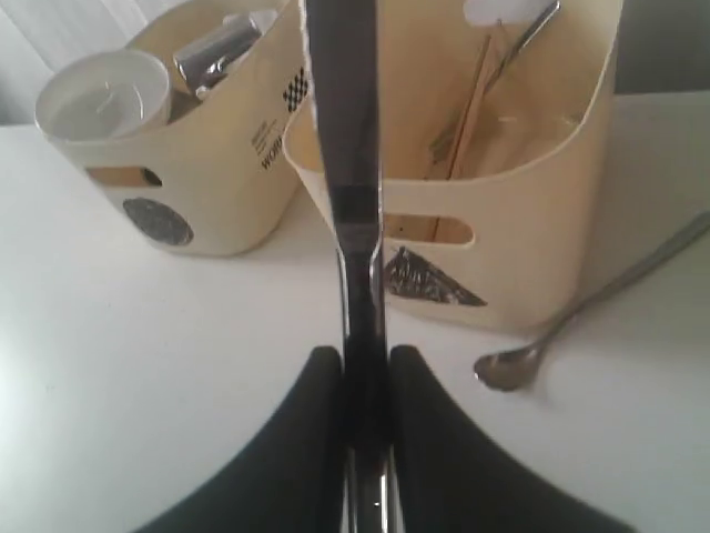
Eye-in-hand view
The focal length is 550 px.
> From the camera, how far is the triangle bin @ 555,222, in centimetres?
28.1 cm from the camera.
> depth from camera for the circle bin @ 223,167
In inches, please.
It's 17.8 in away.
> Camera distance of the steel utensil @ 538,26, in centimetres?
Approximately 45.2 cm.
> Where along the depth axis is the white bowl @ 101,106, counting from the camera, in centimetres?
Maybe 50.2 cm.
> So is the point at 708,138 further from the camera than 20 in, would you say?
No.
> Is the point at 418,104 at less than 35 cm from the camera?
No.
